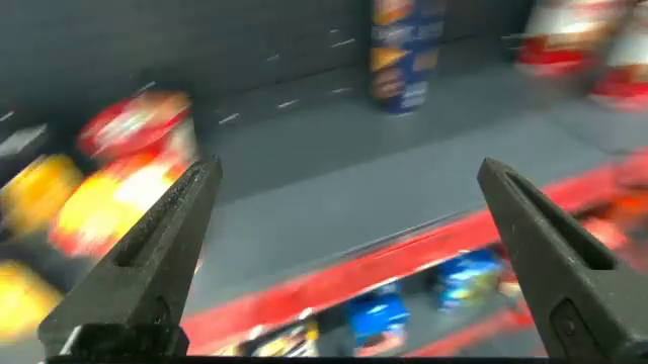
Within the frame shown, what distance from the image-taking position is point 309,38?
462 millimetres

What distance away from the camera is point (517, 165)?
1.334 feet

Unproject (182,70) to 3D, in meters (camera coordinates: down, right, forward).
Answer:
(-0.151, -0.185, 0.432)

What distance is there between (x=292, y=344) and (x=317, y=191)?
0.873 ft

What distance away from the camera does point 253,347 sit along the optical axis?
51.3 cm

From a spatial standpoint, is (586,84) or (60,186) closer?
(60,186)

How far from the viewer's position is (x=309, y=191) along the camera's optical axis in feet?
1.295

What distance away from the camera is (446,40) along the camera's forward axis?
537 millimetres

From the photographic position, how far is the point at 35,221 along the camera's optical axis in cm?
37.2

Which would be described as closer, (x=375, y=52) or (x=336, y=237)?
(x=336, y=237)

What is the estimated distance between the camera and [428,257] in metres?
0.349

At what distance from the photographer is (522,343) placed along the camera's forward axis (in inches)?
38.58

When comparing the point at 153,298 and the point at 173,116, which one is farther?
the point at 173,116

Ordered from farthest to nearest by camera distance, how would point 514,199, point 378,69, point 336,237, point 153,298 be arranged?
point 378,69 → point 336,237 → point 514,199 → point 153,298

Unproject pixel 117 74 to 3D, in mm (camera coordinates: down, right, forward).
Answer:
(-138, -256, 409)

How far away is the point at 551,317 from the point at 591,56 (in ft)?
2.124

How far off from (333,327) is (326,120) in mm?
426

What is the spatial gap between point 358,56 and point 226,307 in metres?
0.396

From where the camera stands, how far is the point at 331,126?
0.484m

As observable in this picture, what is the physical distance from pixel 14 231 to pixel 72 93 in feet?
0.566

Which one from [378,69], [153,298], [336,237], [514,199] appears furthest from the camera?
[378,69]

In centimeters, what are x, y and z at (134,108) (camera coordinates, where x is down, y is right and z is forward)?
(-8.5, -21.0, 36.5)

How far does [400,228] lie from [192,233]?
28.0 cm
